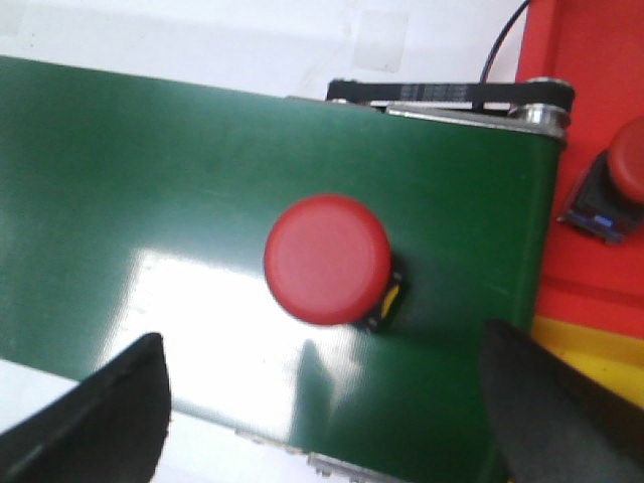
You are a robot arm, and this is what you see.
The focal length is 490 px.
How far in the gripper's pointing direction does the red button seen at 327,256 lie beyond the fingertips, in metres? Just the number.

0.023

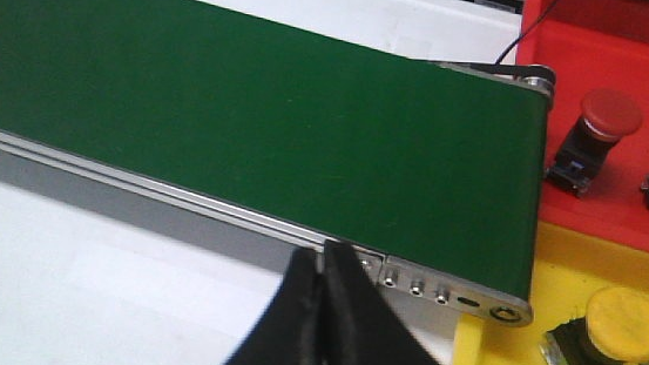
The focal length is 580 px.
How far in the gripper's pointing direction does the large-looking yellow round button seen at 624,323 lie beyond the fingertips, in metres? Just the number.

0.138

